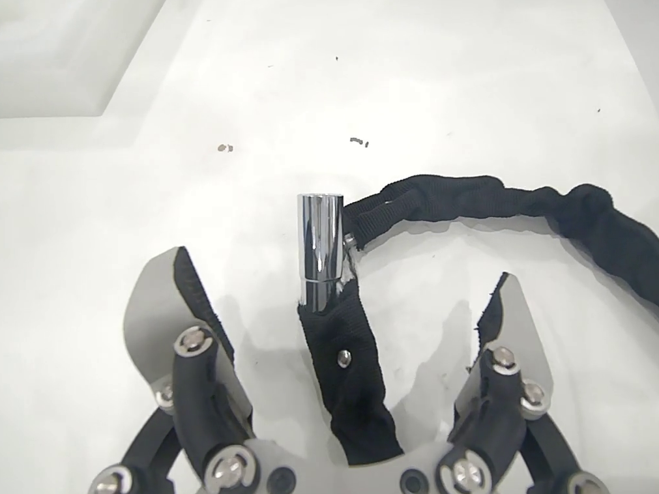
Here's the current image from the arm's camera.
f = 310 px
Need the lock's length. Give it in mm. I'd say 46 mm.
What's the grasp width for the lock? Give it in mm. Just about 19 mm.
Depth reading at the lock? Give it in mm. Around 122 mm.
